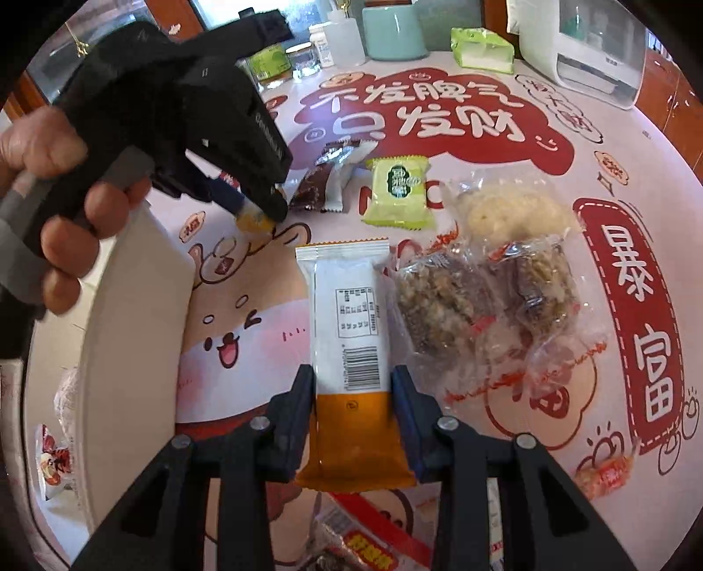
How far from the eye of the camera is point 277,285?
178mm

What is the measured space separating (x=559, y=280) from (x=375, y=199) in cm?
12.4

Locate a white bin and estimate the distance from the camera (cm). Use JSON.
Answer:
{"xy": [131, 316], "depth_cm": 12.4}

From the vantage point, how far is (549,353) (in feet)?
0.399

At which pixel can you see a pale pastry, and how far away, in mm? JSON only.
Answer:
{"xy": [505, 211], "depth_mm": 134}

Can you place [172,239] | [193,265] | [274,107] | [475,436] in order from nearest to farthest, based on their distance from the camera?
[475,436]
[172,239]
[193,265]
[274,107]

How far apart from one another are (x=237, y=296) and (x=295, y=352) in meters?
0.066

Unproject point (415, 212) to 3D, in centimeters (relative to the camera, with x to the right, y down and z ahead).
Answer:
(4.0, -5.8, 16.3)

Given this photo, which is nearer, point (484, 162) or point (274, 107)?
point (484, 162)

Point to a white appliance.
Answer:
(592, 52)

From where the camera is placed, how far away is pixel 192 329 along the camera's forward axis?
0.592ft

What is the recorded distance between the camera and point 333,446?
0.099 meters

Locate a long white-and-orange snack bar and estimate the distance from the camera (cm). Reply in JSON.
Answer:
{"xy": [346, 325], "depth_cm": 11.7}

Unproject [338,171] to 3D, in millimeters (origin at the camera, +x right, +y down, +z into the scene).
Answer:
(-10, -97, 182)

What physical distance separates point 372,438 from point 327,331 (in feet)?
0.164

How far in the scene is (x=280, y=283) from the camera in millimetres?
178

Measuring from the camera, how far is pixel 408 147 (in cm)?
21.1

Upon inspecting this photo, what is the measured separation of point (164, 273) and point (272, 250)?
84mm

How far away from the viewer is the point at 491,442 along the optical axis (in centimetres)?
6.8

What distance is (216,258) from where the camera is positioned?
20.4 cm

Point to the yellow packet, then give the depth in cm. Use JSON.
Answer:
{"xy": [251, 222], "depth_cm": 18.8}

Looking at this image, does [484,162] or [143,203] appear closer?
[143,203]
